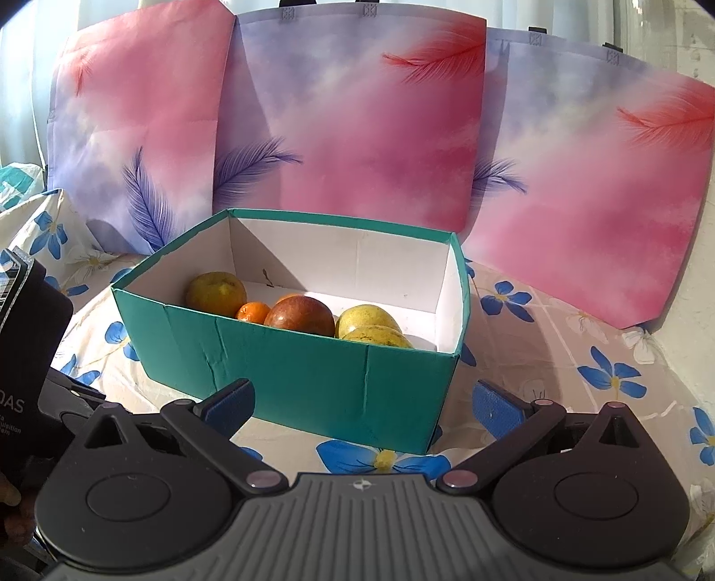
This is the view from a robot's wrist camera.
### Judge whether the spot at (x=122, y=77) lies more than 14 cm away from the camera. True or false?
True

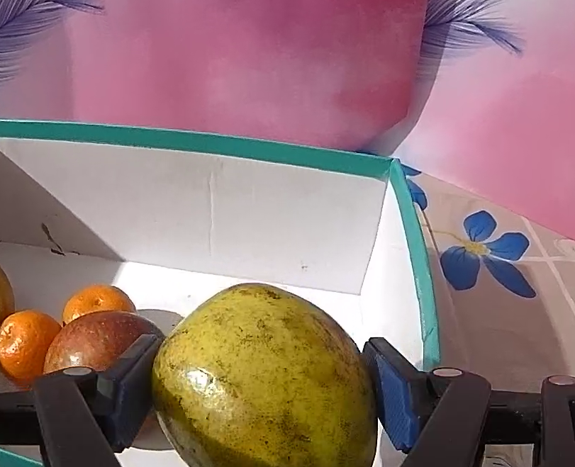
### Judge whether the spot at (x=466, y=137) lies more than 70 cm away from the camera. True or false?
False

